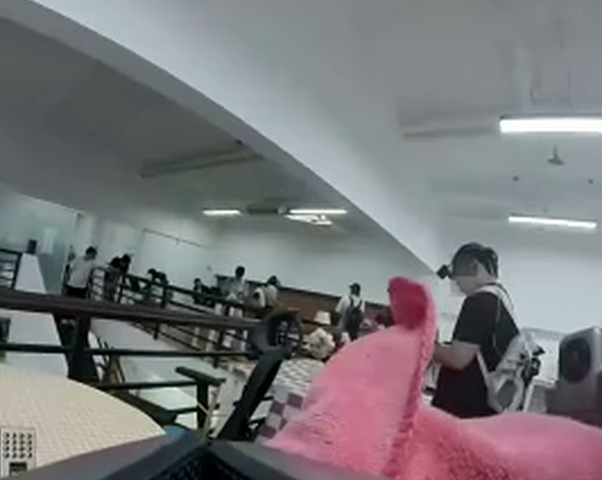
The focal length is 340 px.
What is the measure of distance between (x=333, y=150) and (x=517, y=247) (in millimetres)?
5926

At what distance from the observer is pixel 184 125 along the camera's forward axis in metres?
6.041

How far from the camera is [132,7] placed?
158.4cm

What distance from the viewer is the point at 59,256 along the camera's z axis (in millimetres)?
7079

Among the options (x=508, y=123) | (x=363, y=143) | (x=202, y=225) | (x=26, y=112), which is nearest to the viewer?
(x=508, y=123)

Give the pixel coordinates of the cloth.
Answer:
(435, 424)

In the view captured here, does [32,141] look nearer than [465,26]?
No

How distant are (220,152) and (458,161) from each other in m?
4.554

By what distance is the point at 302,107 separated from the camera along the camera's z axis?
3.027 metres

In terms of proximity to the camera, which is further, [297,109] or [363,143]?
[363,143]

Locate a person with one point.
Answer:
(478, 333)

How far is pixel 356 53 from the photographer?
3.893 metres

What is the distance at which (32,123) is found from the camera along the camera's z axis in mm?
5713

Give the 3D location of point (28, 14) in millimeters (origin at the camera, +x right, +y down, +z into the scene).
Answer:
(-1248, -1175, 1171)

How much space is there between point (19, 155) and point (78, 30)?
6.513 meters

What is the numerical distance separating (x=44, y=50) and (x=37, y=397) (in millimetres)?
5216

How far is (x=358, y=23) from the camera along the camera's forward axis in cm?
344.5

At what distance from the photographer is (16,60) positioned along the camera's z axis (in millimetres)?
3749

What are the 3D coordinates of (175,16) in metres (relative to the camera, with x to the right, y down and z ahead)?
(-0.709, -1.428, 1.853)
